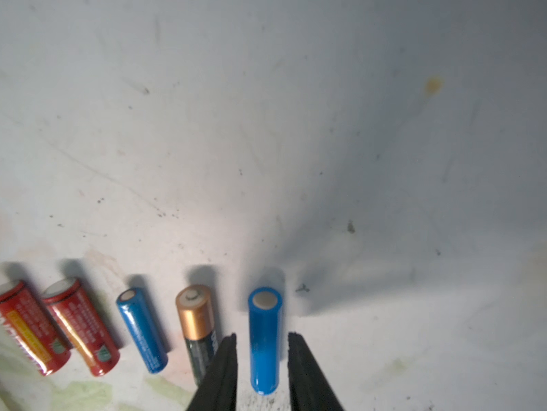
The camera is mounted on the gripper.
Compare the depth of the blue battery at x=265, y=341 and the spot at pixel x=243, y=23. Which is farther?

blue battery at x=265, y=341

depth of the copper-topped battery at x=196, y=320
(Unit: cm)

9.0

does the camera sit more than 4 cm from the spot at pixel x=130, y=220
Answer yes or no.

yes

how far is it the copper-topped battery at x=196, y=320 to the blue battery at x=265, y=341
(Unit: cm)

3.0

